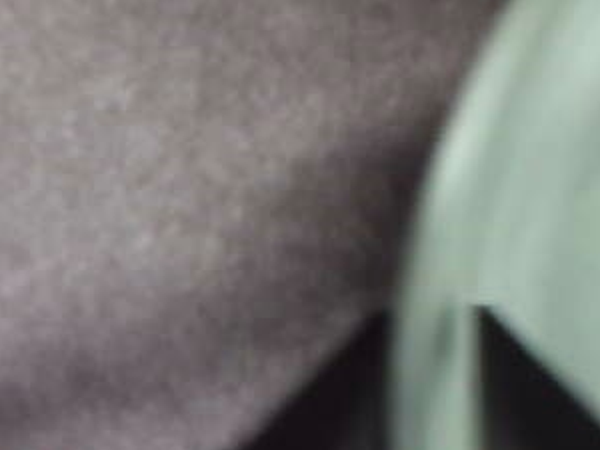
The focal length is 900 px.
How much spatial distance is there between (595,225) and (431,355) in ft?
0.104

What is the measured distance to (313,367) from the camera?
0.458 feet

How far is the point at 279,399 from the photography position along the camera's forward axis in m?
0.141

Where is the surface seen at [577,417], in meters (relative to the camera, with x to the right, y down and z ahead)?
(0.028, 0.020, 0.093)

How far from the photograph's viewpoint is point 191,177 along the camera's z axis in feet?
0.415

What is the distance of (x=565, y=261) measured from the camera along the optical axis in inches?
5.34

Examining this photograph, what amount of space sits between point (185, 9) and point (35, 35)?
0.018m

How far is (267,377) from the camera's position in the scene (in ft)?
0.457

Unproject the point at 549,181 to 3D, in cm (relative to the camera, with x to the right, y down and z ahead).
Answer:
(3.7, -0.6, 13.0)

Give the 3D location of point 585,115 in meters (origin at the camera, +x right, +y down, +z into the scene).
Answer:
(0.041, -0.016, 0.127)

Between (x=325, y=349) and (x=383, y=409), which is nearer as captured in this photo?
(x=383, y=409)

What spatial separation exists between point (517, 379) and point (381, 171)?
0.039 metres

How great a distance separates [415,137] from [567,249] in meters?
0.030

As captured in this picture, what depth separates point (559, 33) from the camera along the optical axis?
12.1cm

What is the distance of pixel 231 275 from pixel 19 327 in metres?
0.028

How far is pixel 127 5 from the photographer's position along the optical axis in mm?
117

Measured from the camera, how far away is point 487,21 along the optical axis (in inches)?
4.83

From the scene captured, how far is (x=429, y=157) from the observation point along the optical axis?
130mm

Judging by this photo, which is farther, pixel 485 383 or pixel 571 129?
pixel 571 129

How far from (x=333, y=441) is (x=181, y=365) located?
0.164 feet
